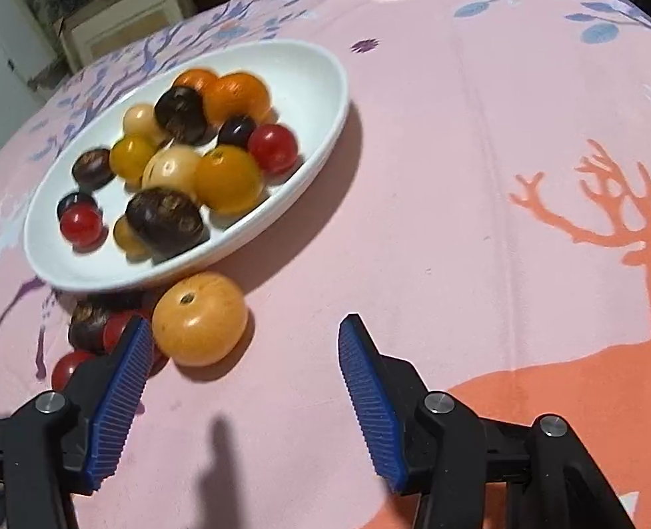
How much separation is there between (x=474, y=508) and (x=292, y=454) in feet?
0.323

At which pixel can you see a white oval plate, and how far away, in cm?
[312,79], 27.1 cm

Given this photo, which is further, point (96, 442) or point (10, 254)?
point (10, 254)

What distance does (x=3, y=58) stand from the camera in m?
1.054

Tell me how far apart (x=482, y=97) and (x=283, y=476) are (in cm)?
23.5

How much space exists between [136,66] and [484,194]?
1.766 ft

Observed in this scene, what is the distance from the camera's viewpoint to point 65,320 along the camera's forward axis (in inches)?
8.79

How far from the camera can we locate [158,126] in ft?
0.915

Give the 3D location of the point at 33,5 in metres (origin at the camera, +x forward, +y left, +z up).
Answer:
(1.116, 1.165, 1.064)

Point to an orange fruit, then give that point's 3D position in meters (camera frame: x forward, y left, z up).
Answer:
(200, 319), at (0.163, 0.051, -0.023)

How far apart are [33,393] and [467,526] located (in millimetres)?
241

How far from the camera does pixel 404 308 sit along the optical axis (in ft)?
0.555

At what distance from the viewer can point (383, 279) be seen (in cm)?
18.1

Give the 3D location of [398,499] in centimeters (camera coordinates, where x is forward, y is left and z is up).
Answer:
(12.3, -2.8, -8.0)

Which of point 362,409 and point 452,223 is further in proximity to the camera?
point 452,223

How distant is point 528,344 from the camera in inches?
5.57

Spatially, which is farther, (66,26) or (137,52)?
(66,26)

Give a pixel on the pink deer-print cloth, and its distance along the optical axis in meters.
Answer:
(545,139), 0.196 meters

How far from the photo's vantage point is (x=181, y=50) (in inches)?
18.81

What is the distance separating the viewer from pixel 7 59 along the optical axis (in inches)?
42.24
